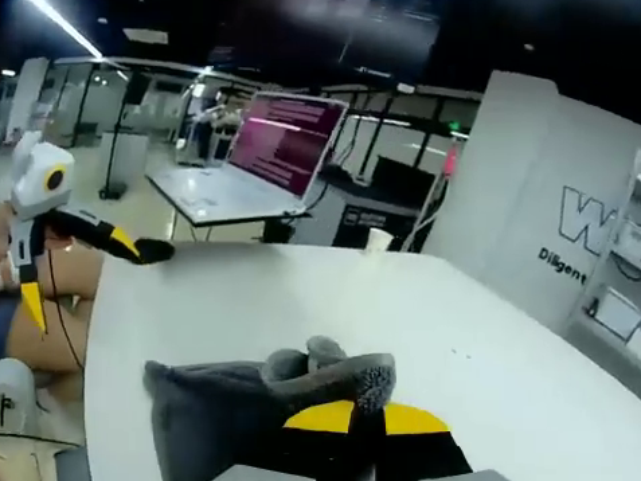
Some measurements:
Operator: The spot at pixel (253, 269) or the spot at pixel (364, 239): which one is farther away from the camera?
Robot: The spot at pixel (364, 239).
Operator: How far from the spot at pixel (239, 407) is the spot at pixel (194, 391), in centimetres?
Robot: Roughly 5.1 cm in a straight line.
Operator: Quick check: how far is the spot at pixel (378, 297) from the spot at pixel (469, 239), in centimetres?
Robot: Roughly 227.1 cm in a straight line.
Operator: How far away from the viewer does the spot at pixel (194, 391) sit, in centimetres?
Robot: 24.4 cm.
